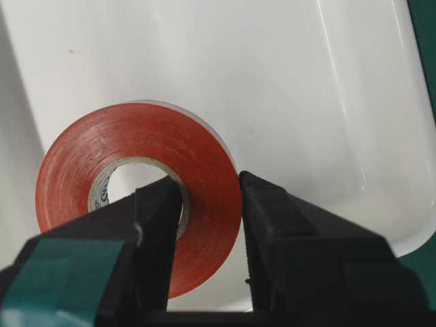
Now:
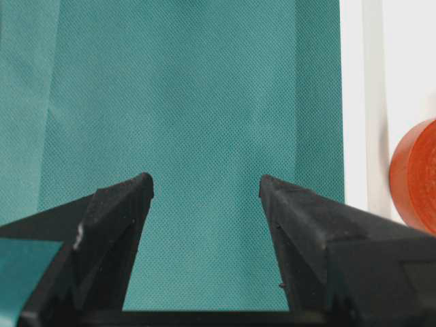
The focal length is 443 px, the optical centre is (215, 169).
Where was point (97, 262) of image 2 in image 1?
on the gripper
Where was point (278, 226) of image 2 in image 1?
on the gripper
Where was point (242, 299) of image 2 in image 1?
out of view
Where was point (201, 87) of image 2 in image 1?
out of view
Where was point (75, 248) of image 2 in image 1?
on the gripper
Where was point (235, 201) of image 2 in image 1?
out of view
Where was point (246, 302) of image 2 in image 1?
out of view
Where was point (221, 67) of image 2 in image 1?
out of view
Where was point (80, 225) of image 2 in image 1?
on the gripper
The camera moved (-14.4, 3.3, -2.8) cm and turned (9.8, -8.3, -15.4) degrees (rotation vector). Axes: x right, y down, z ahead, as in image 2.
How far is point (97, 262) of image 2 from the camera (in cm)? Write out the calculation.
Same point in image 1: it moves with the camera, so can't triangulate
Depth ≈ 10.1 cm
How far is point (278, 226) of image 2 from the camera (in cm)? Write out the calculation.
Same point in image 1: it moves with the camera, so can't triangulate
Depth ≈ 13.3 cm
